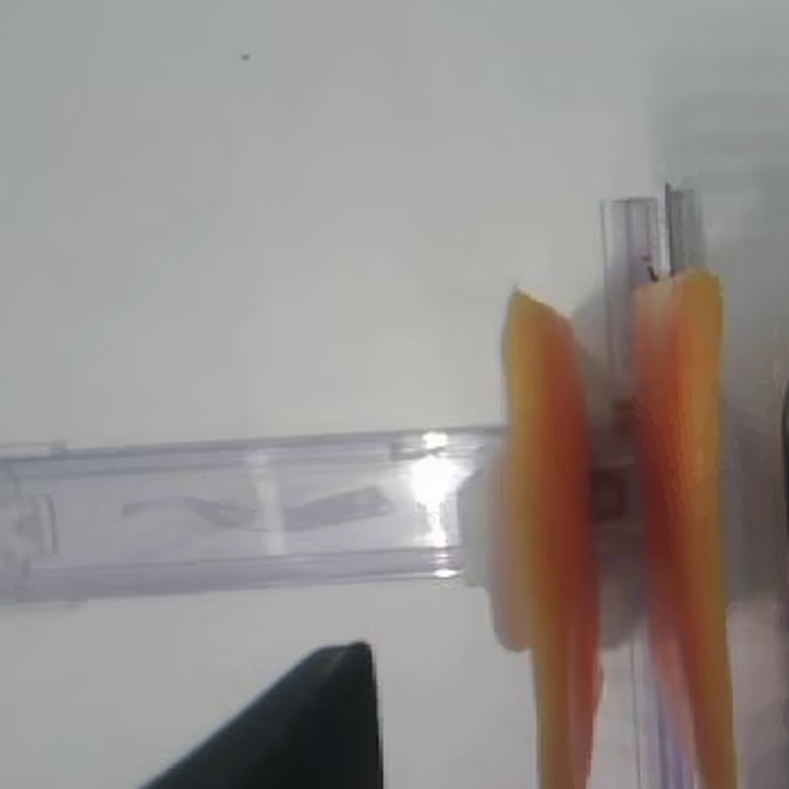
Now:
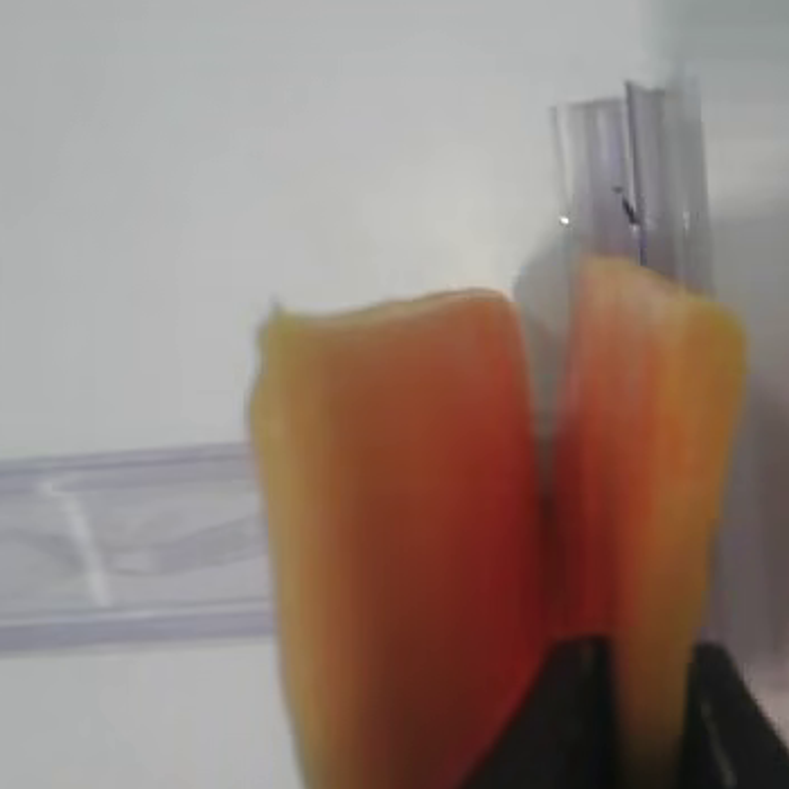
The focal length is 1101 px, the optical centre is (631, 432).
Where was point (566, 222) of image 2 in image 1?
[607, 281]
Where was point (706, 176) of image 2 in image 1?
[706, 250]
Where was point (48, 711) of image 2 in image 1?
[186, 643]
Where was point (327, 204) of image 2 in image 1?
[439, 261]
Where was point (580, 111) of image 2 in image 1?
[620, 205]
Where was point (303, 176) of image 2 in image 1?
[423, 242]
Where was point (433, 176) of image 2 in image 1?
[516, 244]
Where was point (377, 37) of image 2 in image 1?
[483, 149]
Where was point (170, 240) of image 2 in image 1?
[321, 283]
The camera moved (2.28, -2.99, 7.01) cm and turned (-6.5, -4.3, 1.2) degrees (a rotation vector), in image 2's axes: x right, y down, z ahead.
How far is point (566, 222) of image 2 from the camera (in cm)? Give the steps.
Same point in image 1: (607, 281)
Lens distortion: small
Corrected for the turn = (607, 281) rotated by (6.5, 4.3, -1.2) degrees = (686, 151)
Disparity in x = 686 - 566 = 120 px
Pixels from centre = 686 - 631 = 55 px
Depth = (focal length · move right - pixels from centre · move ahead) / disparity = (1101 · 2.28 - 55 · 7.01) / 120 = (2510.28 - 385.55) / 120 = 2124.73 / 120 = 17.7 cm
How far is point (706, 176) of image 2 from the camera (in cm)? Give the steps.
Same point in image 1: (706, 250)
Lens distortion: small
Corrected for the turn = (706, 250) rotated by (6.5, 4.3, -1.2) degrees = (787, 114)
Disparity in x = 787 - 706 = 81 px
Pixels from centre = 787 - 631 = 156 px
Depth = (focal length · move right - pixels from centre · move ahead) / disparity = (1101 · 2.28 - 156 · 7.01) / 81 = (2510.28 - 1093.56) / 81 = 1416.72 / 81 = 17.5 cm
